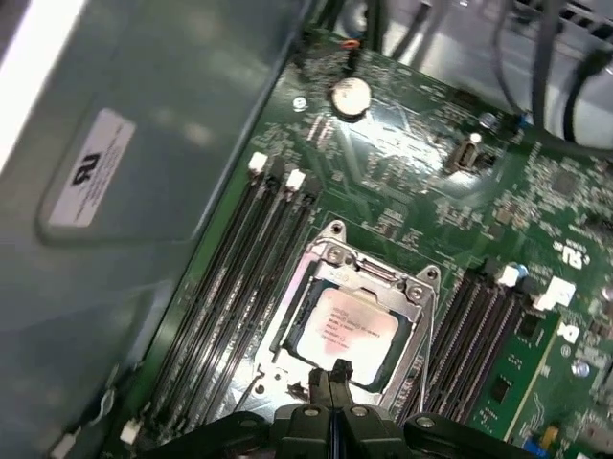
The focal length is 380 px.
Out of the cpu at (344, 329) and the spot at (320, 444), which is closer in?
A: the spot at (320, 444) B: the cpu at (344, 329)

A

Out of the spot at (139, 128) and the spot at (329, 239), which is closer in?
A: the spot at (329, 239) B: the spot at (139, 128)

B

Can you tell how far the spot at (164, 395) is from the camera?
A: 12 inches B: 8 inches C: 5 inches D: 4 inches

B

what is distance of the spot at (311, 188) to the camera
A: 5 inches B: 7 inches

B

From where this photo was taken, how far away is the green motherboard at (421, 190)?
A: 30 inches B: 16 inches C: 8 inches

C

